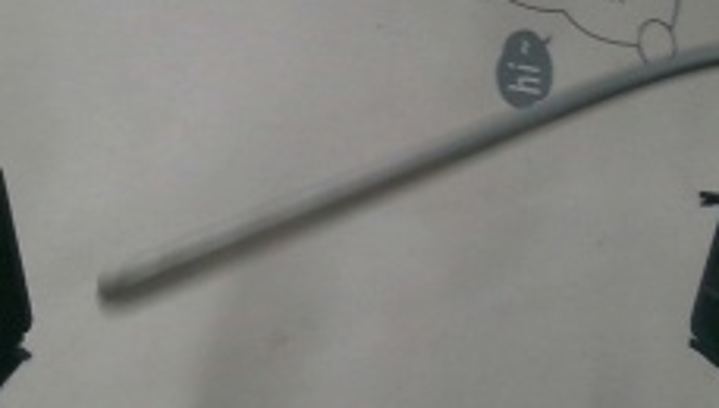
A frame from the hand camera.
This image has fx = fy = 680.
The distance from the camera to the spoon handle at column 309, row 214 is 0.192 m.
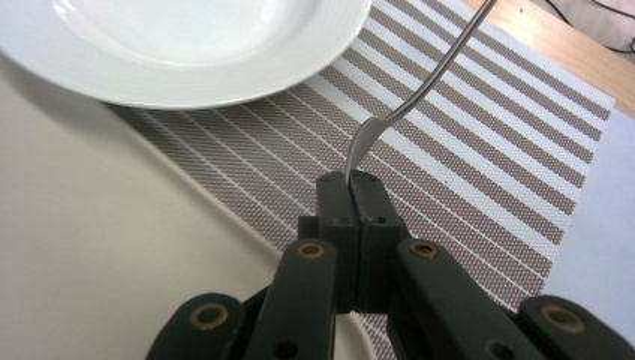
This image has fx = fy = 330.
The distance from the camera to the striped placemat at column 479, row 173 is 0.192 m.
